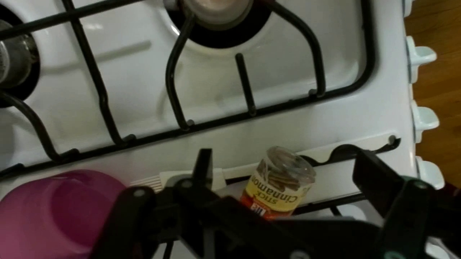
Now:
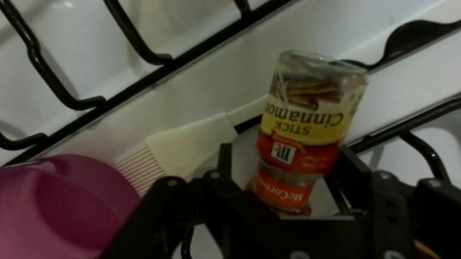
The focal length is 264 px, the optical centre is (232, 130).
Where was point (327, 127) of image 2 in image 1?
[286, 202]
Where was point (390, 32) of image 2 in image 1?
[335, 146]
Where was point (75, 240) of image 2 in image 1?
[78, 236]
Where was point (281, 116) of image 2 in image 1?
[262, 188]
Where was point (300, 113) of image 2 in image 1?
[273, 191]
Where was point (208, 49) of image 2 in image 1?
[221, 125]
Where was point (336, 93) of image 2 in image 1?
[295, 185]
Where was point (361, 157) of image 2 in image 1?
[303, 215]
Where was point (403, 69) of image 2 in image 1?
[339, 169]
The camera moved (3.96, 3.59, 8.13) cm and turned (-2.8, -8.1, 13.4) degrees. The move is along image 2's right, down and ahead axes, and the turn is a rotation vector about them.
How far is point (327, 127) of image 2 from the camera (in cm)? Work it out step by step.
Same point in image 1: (286, 202)
Lens distortion: small
Corrected for the turn = (286, 202) rotated by (2.8, 8.1, -13.4) degrees = (340, 172)
Disparity in y = 172 - 127 = 45 px
Pixels from centre = 172 - 130 = 42 px
Depth = (focal length * move down - pixels from centre * move ahead) / disparity = (264 * 3.59 - 42 * 8.13) / 45 = (947.76 - 341.46) / 45 = 606.3 / 45 = 13.5 cm
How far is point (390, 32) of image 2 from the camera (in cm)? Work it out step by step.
Same point in image 1: (335, 146)
Lens distortion: small
Corrected for the turn = (335, 146) rotated by (2.8, 8.1, -13.4) degrees = (380, 103)
Disparity in y = 103 - 32 = 71 px
Pixels from centre = 103 - 130 = -27 px
Depth = (focal length * move down - pixels from centre * move ahead) / disparity = (264 * 3.59 - (-27) * 8.13) / 71 = (947.76 - (-219.51)) / 71 = 1167.27 / 71 = 16.4 cm
